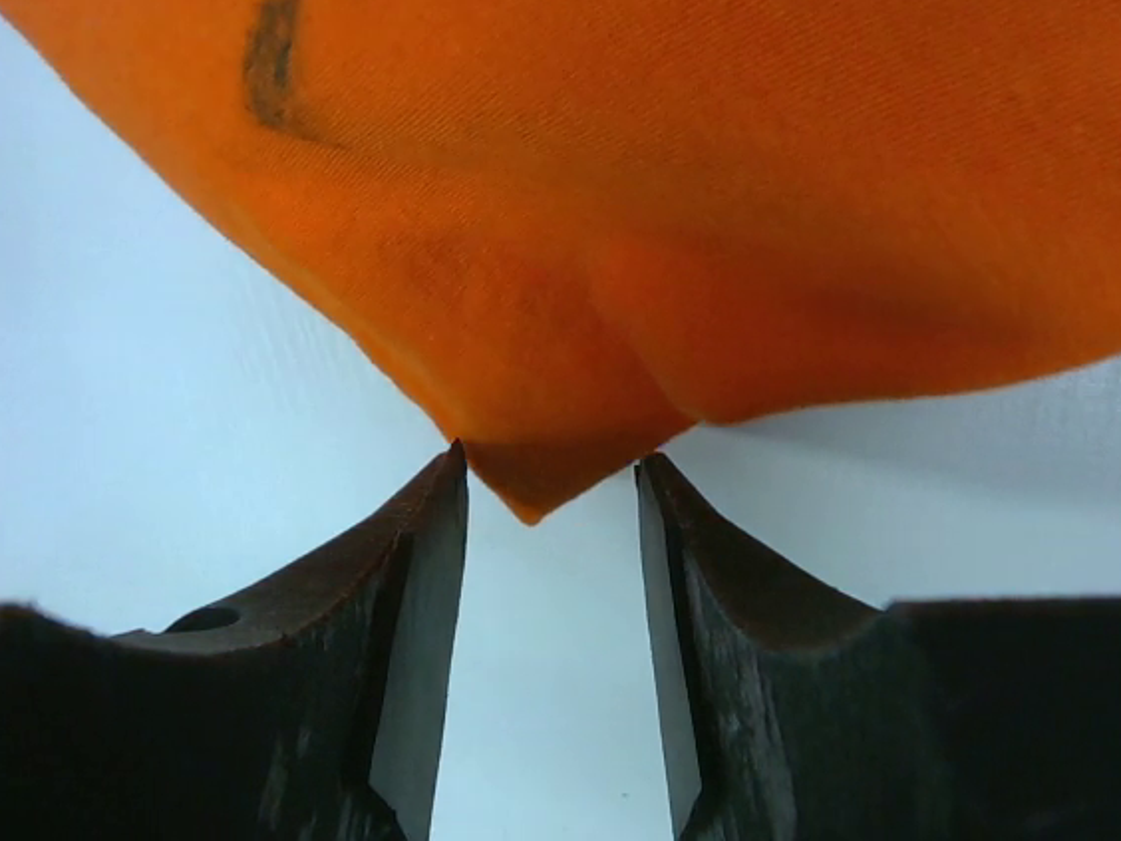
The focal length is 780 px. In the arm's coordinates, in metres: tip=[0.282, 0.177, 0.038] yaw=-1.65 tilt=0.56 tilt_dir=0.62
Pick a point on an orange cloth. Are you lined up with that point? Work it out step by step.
Orange cloth: pixel (629, 166)
Where the gripper would land: (563, 456)
Gap right in the image ~ 0.014 m
Gap up in the image ~ 0.058 m
Image right, in the arm's axes = (cos(yaw), sin(yaw)) = (cos(-1.65), sin(-1.65)) = (-0.079, -0.997)
Image up, in the arm's axes = (-sin(yaw), cos(yaw)) = (0.997, -0.079)
Move = gap right * image right + gap up * image up = 0.014 * (-0.079, -0.997) + 0.058 * (0.997, -0.079) = (0.057, -0.019) m
Goal = tip + move = (0.282, 0.177) + (0.057, -0.019) = (0.339, 0.158) m
Length of the move = sqrt(0.057**2 + (-0.019)**2) = 0.060 m
Lined up (within 0.02 m)? 0.060 >= 0.02, so no
